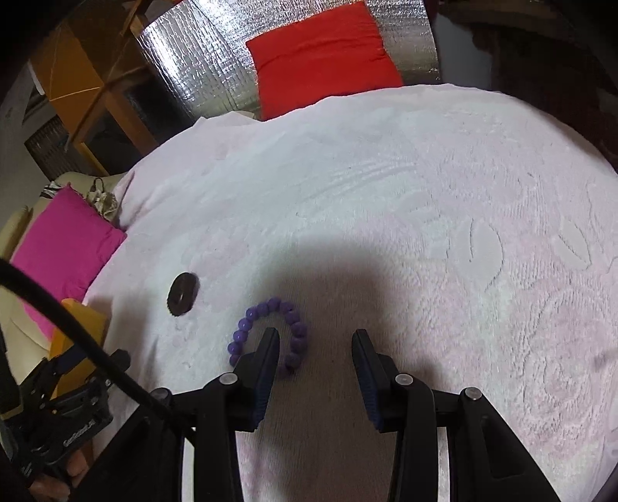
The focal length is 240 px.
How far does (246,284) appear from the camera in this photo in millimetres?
182

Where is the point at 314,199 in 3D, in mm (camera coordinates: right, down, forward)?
(1, -66, 210)

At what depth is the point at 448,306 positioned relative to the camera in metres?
0.121

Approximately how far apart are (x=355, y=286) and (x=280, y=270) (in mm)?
59

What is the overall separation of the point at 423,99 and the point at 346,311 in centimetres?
39.2

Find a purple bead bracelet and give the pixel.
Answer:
(299, 330)

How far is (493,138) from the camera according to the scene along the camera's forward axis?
0.608ft

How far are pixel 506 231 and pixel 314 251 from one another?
0.489 ft

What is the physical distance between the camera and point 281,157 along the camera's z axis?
11.55 inches

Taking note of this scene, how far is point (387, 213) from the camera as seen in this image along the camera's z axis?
172mm

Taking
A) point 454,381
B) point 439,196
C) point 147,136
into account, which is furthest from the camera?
point 147,136

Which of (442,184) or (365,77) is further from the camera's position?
(365,77)

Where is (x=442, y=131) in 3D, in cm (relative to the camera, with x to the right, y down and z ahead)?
(15.6, -16.7, 21.6)

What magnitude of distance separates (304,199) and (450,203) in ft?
0.426

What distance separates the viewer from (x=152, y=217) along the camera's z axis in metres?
0.404

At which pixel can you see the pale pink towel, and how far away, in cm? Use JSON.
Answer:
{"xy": [386, 193], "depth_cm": 18.4}

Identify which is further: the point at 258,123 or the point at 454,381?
the point at 258,123

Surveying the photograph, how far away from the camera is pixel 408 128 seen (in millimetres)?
241

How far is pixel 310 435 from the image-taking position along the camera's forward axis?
10.7 centimetres
